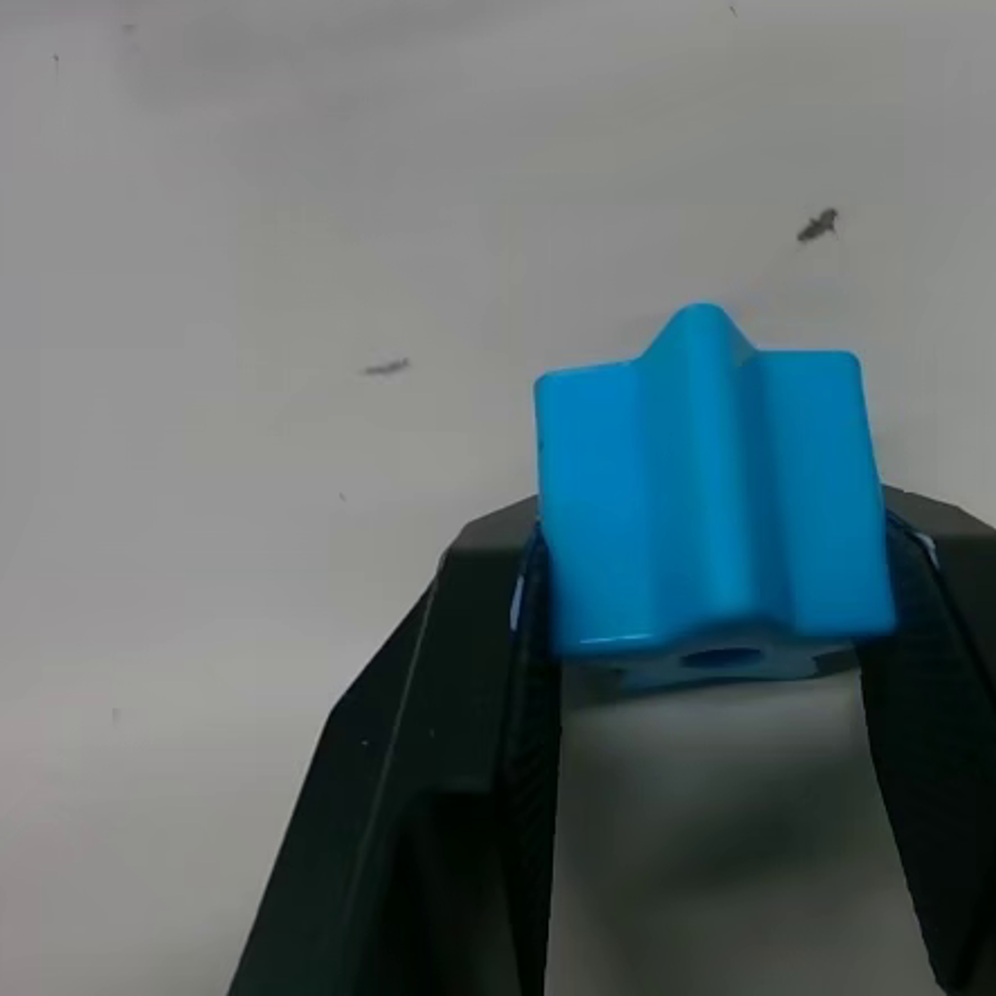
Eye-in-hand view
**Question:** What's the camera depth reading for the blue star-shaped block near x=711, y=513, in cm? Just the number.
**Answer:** 7.0

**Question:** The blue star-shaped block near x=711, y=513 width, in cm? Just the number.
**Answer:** 3.1

